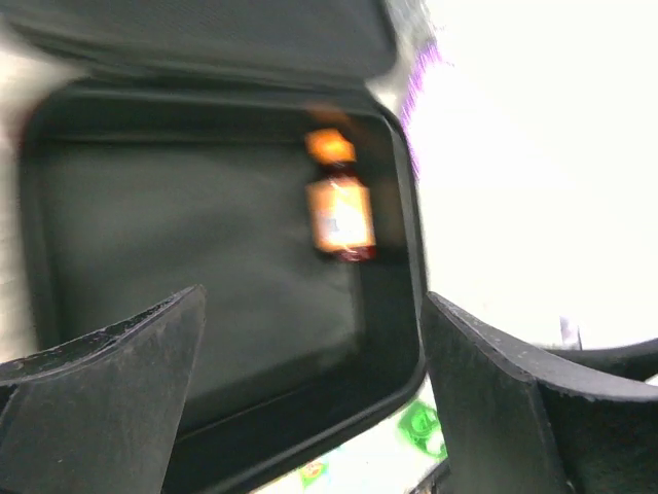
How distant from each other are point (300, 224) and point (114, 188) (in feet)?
0.470

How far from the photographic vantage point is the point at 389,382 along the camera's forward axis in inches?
12.17

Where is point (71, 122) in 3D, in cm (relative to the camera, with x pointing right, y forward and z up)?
(-14.4, 22.4, 7.1)

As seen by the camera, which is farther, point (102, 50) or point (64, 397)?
point (102, 50)

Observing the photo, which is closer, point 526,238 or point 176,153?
point 176,153

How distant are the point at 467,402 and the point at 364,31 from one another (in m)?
0.259

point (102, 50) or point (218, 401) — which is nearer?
point (102, 50)

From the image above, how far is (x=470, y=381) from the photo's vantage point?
0.098m

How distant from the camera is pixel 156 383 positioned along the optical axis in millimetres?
108

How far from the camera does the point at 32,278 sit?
0.232m

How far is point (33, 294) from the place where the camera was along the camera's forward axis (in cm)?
22.9

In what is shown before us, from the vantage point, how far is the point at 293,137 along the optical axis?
1.055 feet

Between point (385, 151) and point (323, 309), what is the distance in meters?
0.144

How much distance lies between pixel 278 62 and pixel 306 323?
0.672 ft

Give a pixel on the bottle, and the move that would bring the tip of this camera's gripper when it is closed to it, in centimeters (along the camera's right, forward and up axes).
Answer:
(339, 211), offset (1.5, 16.4, 4.7)

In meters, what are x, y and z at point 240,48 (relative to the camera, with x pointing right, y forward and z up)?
(-0.047, 0.215, 0.108)

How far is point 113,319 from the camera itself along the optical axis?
256 millimetres

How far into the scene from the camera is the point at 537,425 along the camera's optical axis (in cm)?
6.7
